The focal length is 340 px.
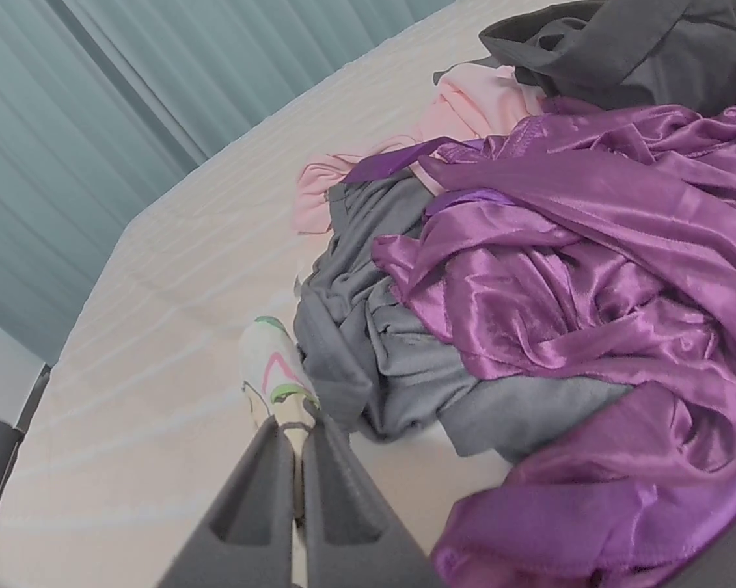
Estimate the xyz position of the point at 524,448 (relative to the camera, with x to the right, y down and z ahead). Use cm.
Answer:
(5.9, 5.8, 12.1)

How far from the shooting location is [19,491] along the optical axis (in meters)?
0.26

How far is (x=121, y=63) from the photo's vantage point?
0.79 metres

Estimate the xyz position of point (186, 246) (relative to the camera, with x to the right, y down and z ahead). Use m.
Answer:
(-0.290, -0.072, 0.483)

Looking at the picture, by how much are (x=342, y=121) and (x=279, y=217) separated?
0.787 feet

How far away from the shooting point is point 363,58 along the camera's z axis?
0.78 meters

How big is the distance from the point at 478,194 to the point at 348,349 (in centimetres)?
9.4

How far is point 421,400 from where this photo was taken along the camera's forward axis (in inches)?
5.69

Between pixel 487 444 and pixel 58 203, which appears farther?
pixel 58 203

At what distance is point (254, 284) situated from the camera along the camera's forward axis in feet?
1.04

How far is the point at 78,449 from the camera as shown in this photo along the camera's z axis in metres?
0.27

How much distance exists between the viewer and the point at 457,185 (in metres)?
0.17

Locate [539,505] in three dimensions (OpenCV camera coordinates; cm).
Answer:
(6.0, 7.2, 10.4)

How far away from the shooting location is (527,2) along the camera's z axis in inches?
19.44

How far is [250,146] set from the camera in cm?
70.9

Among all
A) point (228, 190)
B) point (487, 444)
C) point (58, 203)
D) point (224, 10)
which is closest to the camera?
point (487, 444)

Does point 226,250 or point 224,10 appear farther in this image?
point 224,10

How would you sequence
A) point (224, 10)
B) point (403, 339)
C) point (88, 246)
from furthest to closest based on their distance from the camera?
1. point (88, 246)
2. point (224, 10)
3. point (403, 339)

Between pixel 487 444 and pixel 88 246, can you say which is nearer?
pixel 487 444

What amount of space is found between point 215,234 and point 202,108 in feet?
2.91

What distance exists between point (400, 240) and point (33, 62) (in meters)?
1.54

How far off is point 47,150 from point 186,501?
1.51m

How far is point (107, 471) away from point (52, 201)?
4.793 ft
